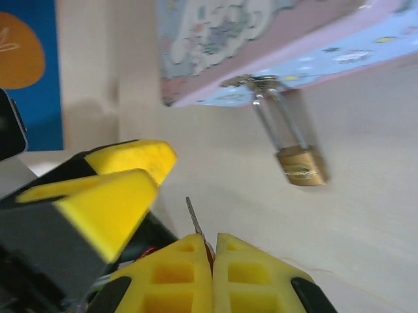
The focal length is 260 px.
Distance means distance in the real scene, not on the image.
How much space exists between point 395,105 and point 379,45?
0.132 ft

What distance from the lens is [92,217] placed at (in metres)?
0.107

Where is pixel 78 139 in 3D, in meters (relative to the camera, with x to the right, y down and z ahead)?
(-0.335, -0.041, 0.663)

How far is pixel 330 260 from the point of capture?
0.172m

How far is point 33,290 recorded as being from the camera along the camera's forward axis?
0.126 metres

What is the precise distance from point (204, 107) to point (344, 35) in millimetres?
212

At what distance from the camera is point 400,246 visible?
13.6cm

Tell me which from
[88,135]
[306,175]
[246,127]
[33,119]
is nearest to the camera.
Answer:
[306,175]

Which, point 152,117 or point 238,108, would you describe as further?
point 152,117

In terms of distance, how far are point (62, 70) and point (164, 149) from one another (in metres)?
0.596

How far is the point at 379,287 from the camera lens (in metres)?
0.146

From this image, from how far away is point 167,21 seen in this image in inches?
7.79

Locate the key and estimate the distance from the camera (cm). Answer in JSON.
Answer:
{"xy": [194, 217], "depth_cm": 32.8}

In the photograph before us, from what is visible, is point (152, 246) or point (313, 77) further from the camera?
point (152, 246)

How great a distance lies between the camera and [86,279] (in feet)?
0.376

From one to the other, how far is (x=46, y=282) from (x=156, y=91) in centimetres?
34.4

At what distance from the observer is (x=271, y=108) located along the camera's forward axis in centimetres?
21.0

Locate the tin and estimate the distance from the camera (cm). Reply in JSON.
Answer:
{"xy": [261, 39], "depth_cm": 11.4}

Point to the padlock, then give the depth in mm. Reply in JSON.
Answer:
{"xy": [301, 166], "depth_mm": 165}

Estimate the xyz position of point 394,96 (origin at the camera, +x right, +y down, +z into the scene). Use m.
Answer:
(0.100, -0.031, 0.134)
